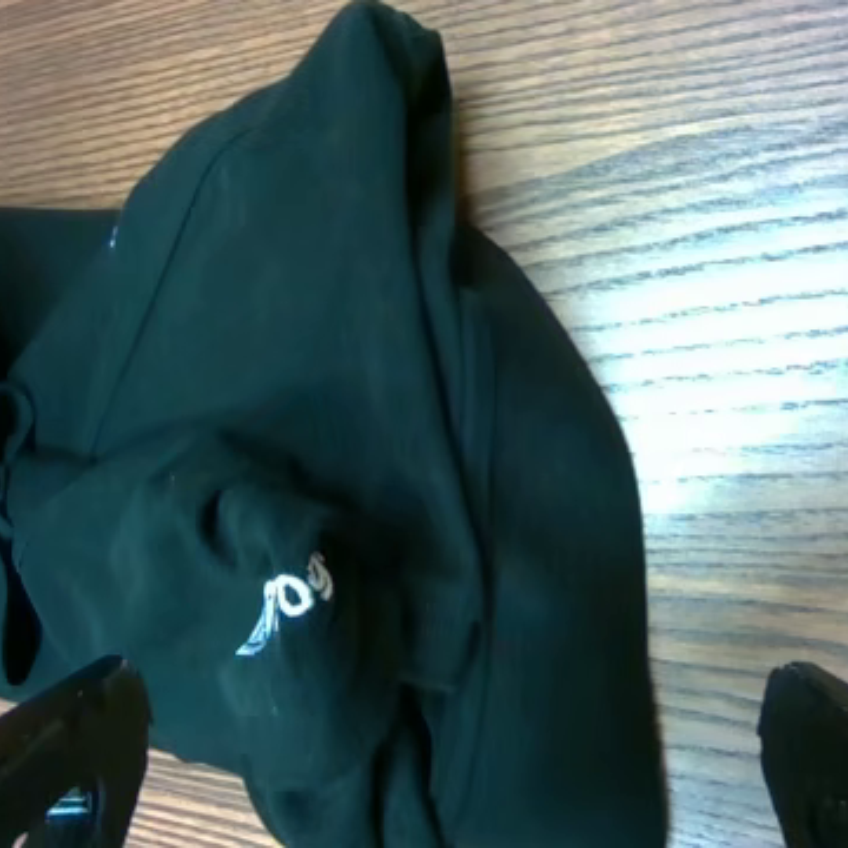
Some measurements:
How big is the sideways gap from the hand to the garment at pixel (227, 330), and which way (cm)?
6.2 cm left.
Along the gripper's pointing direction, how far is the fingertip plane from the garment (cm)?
Approximately 12.8 cm.
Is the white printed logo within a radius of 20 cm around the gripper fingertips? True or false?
True.
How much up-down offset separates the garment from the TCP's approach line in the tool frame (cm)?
0.7 cm up.
